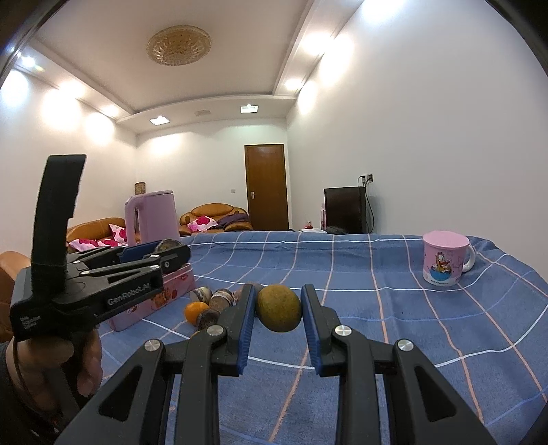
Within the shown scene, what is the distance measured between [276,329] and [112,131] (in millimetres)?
4701

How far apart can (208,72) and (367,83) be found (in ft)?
7.957

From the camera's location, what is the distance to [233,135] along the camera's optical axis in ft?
13.978

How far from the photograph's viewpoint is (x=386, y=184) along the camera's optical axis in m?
1.445

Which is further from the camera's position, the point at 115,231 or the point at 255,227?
the point at 255,227

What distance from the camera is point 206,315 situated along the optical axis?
0.238 metres

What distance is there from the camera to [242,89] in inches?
120.44

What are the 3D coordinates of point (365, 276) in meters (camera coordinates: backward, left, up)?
(-0.391, -0.179, -0.082)

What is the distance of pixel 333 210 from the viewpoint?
2.145 meters

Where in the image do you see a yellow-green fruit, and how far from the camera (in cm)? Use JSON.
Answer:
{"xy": [279, 307], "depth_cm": 10.8}

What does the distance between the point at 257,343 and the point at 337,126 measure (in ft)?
7.866

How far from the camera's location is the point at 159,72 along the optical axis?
2039mm

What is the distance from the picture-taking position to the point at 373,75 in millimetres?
1217

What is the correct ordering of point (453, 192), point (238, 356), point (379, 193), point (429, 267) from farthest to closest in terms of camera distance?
1. point (379, 193)
2. point (453, 192)
3. point (429, 267)
4. point (238, 356)

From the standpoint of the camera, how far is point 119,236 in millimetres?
2504

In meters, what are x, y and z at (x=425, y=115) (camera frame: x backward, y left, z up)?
(-0.869, -0.897, 0.719)

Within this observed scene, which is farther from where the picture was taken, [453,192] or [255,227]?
[255,227]

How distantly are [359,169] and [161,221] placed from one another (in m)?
1.771

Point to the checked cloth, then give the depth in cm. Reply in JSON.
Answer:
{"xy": [377, 308], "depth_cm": 26.1}
